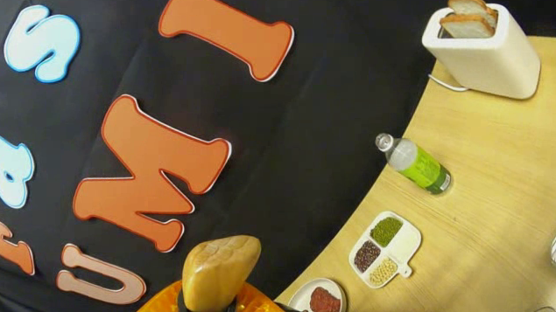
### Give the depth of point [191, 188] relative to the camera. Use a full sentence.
Looking through the camera, point [191, 188] is about 62 centimeters away.

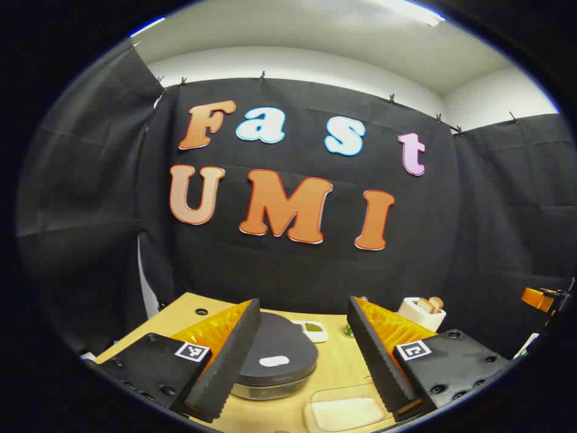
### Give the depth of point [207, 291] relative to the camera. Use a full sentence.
Looking through the camera, point [207, 291] is about 86 centimeters away.

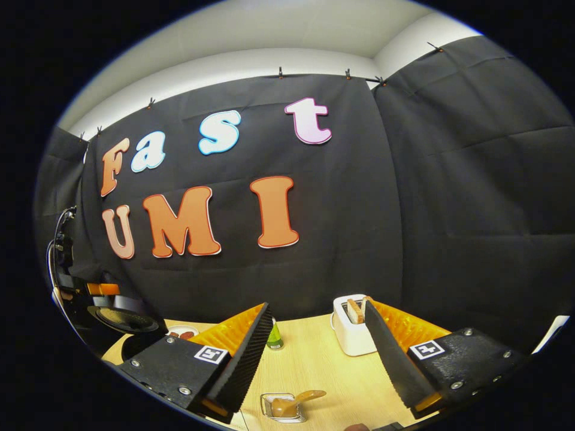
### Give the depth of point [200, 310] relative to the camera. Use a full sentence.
Looking through the camera, point [200, 310] is about 74 centimeters away.

